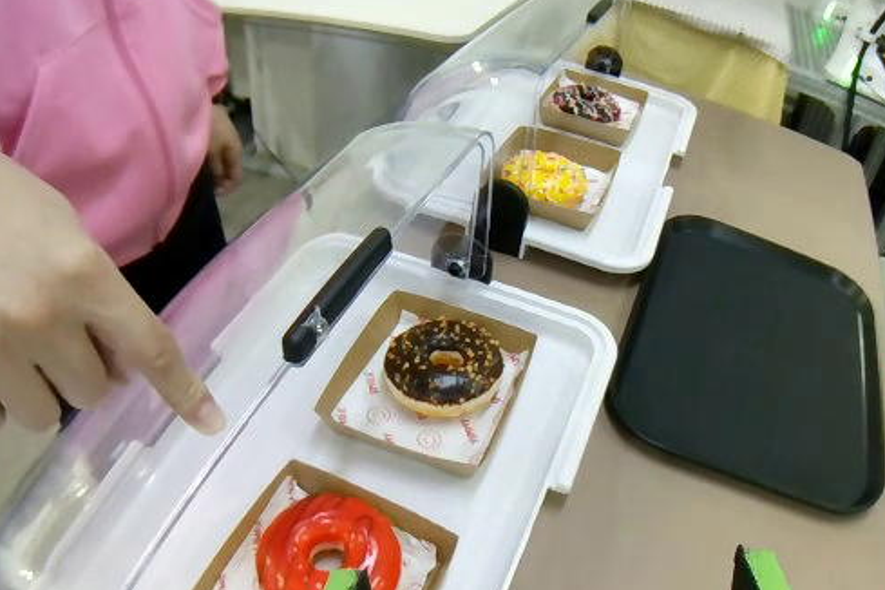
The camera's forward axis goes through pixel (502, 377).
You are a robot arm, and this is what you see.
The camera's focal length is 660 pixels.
Query: From the gripper camera's point of view, where exactly is the donut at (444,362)? Please answer with x, y, z in centimetres using the axes x right, y down, z forward.
Result: [-4.6, -1.1, 51.3]
Query: Express the location of the lid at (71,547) relative to the camera as a 3D vector in centimetres, with the axes being x right, y down, z forward.
Result: [-19.3, 7.6, 24.2]
